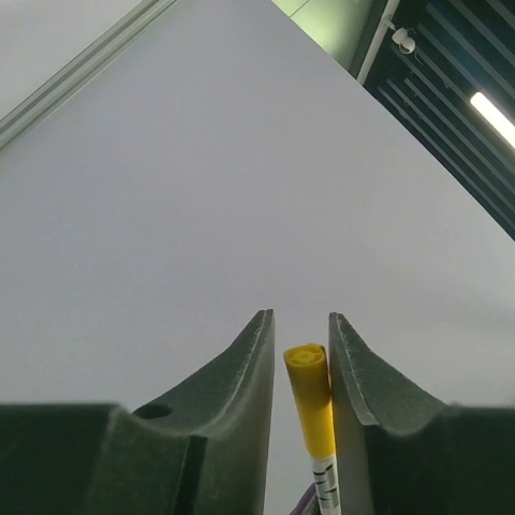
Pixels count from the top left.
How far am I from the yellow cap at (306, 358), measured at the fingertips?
Distance is 0.6 in.
